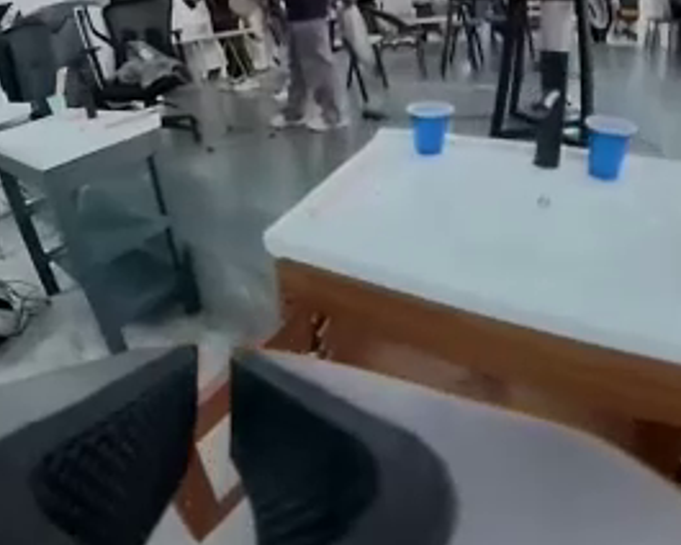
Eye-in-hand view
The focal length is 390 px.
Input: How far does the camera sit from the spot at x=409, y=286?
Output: Approximately 41.4 centimetres.
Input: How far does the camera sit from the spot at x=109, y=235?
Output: Approximately 110.5 centimetres.
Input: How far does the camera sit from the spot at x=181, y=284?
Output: Approximately 136.7 centimetres.
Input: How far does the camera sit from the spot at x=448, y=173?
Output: Approximately 59.8 centimetres.
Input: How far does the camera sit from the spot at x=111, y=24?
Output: Approximately 191.0 centimetres.
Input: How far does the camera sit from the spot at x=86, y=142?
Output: Approximately 87.6 centimetres.
